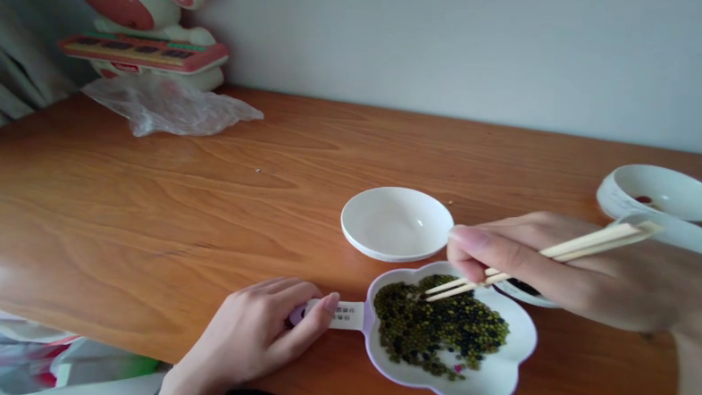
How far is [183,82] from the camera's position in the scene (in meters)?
0.49

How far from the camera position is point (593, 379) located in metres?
0.23

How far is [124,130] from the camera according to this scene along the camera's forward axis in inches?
19.42

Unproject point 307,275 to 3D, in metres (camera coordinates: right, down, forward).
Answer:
(-0.048, 0.115, 0.297)

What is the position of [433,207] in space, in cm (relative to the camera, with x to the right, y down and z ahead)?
(8.9, 1.6, 30.3)

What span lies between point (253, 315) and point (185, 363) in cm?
7.3

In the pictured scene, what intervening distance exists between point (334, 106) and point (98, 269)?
50.0cm

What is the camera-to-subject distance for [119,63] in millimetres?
501

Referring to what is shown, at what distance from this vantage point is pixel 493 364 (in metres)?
0.22

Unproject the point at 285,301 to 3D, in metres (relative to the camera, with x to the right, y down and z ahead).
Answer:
(-0.053, 0.113, 0.216)

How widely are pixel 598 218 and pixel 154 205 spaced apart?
0.57 meters

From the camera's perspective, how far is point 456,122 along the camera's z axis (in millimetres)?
549

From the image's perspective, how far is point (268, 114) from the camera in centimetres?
54.2

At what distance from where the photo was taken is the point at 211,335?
210 mm

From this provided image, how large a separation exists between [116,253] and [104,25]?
1.876 ft

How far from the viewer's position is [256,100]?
57.6 centimetres

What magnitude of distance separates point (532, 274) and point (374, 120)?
1.574 ft
